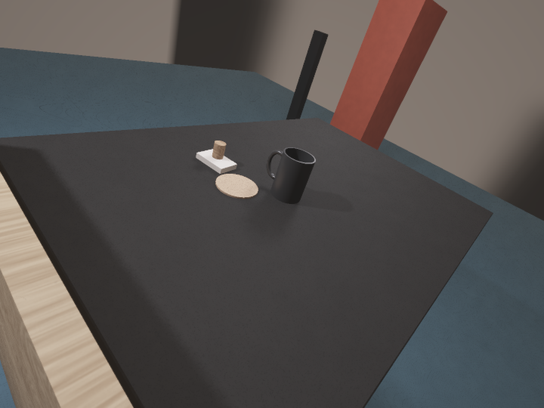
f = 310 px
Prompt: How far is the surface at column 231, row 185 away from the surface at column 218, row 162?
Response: 8.3 cm

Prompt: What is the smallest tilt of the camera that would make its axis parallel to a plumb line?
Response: 58°

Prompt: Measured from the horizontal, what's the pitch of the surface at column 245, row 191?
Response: 0°

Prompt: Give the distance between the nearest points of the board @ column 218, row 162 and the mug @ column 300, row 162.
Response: 7.6 cm

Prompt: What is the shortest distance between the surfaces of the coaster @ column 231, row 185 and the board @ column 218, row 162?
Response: 0.9 cm

